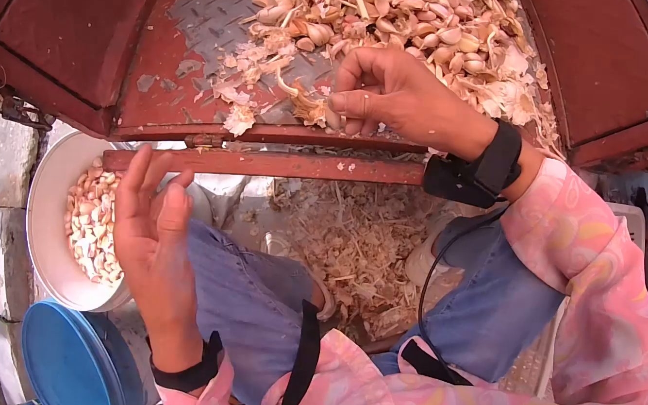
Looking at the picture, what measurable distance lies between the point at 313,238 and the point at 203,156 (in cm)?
42.5

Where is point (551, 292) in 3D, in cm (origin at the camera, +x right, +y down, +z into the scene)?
(24.3, 9.6, 24.1)

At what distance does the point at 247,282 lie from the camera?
37.0cm

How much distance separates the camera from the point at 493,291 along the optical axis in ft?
0.954

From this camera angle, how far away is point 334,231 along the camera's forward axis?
2.169 feet

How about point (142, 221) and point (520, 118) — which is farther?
point (520, 118)

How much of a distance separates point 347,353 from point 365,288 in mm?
282

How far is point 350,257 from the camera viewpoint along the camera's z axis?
2.143 feet

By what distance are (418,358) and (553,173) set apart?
265mm

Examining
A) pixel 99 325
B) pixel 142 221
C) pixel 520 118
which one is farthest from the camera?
pixel 99 325

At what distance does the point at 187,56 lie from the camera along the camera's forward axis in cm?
32.1

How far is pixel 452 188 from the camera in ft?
0.788

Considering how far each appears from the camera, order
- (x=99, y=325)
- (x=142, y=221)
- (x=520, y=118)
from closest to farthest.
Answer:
1. (x=142, y=221)
2. (x=520, y=118)
3. (x=99, y=325)

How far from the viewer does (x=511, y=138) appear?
7.14 inches

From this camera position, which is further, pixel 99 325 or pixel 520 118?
pixel 99 325

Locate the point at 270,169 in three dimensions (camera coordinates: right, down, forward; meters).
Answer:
(-0.055, -0.034, 0.307)

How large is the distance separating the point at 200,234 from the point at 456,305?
0.339m

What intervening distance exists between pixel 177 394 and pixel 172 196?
162 mm

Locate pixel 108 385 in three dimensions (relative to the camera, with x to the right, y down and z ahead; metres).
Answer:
(-0.357, 0.309, 0.332)

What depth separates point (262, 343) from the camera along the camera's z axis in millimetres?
340

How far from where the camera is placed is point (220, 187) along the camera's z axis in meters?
0.752

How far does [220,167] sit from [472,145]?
0.788 feet
